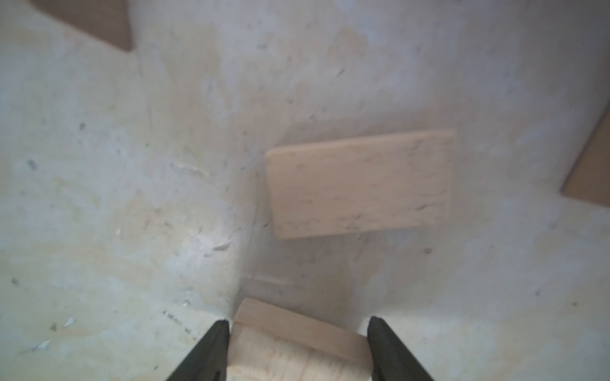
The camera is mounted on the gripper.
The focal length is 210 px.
(1) Measure the straight-line distance from the pale wooden block at (x=296, y=343) to the spot at (x=216, y=333).
Solution: Around 31 mm, point to point.
(2) Estimate the camera's range to the pale wooden rectangle at (x=359, y=184).
Solution: The camera is 67 mm from the pale wooden rectangle at (x=359, y=184).
(3) What's the straight distance from the spot at (x=237, y=219) over to the pale wooden rectangle at (x=359, y=184)?
Solution: Looks like 48 mm.
(4) I'd like to know the distance between the spot at (x=94, y=188) and the spot at (x=254, y=95).
Solution: approx 69 mm
(5) Give me the difference in range between the spot at (x=464, y=295) and the spot at (x=254, y=95), the first being farther.
Solution: Close to 25 mm.
(6) Depth to the spot at (x=331, y=31), please.
Solution: Somewhere near 66 mm.
(7) need distance the spot at (x=349, y=101) to the spot at (x=464, y=295)
Solution: Roughly 94 mm.
